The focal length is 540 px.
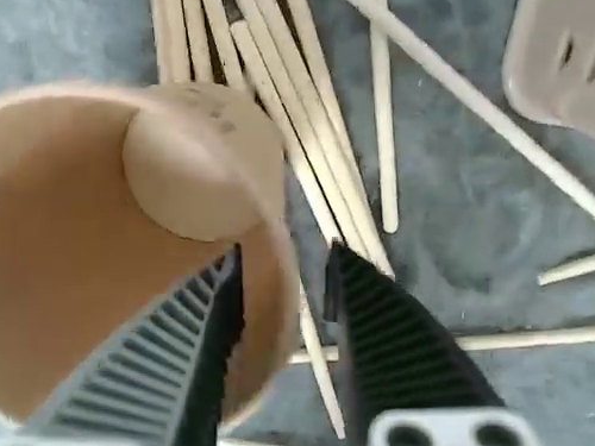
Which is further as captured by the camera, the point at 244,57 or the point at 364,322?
the point at 244,57

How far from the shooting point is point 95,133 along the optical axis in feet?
0.528

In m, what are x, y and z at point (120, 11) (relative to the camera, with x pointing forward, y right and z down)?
(0.166, -0.055, -0.066)

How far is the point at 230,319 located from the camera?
11.9cm

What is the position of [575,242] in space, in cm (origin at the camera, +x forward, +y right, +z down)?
(19.0, 9.8, 0.7)

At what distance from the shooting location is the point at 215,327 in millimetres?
109

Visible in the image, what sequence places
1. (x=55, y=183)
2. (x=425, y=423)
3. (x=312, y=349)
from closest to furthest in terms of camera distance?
(x=425, y=423)
(x=55, y=183)
(x=312, y=349)

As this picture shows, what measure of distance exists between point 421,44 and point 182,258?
0.344ft

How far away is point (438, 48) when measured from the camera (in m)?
0.165

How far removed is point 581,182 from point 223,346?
0.137 meters

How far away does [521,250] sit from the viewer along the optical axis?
192 millimetres

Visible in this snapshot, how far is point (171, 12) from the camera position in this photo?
0.530ft

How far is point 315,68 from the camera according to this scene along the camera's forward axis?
164 millimetres

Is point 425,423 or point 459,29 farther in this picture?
point 459,29

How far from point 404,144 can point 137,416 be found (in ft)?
0.404

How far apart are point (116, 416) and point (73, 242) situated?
0.087 m

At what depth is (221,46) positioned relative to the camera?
0.163m

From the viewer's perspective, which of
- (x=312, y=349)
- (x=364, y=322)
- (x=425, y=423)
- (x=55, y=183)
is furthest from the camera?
(x=312, y=349)

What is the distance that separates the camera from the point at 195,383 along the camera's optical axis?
9.3 cm

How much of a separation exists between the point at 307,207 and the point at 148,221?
57mm

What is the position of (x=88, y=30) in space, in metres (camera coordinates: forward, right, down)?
(0.169, -0.066, -0.061)

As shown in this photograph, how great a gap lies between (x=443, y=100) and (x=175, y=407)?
0.414ft

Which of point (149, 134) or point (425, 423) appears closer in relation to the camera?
point (425, 423)
